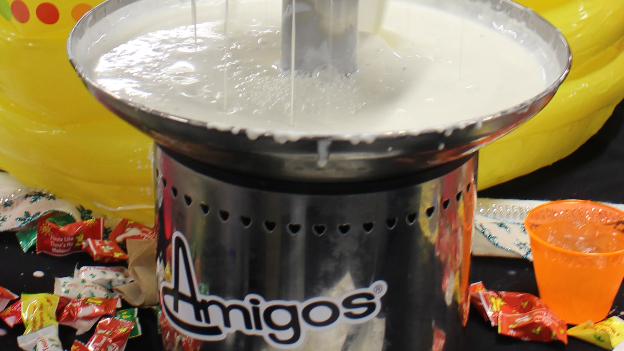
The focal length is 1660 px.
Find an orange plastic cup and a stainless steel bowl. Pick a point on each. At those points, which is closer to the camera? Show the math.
Orange plastic cup: pixel (580, 256), depth ≈ 138.5 cm
Stainless steel bowl: pixel (323, 145), depth ≈ 115.9 cm
Comparison: 115.9 < 138.5
Closer to the camera: stainless steel bowl
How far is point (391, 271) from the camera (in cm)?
124.6
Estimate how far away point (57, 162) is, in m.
1.623
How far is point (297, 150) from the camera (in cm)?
116.5
